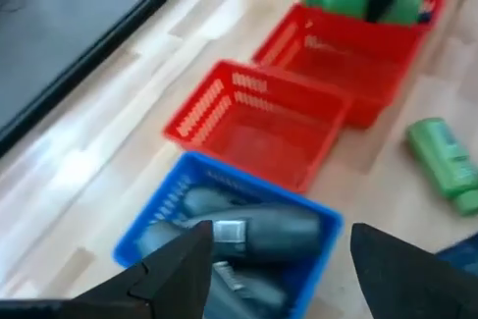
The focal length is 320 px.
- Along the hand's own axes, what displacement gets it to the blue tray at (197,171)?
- left 0.064 metres, then down 0.040 metres, then forward 0.190 metres
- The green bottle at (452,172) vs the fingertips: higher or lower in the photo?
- higher
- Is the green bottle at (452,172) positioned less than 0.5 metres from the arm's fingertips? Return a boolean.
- true
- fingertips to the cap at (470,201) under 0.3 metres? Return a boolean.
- true
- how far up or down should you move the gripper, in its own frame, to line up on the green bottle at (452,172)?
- down 0.035 metres
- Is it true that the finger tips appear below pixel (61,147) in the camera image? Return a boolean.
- true
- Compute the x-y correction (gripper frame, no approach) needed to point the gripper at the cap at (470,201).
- right 0.180 metres, then down 0.057 metres
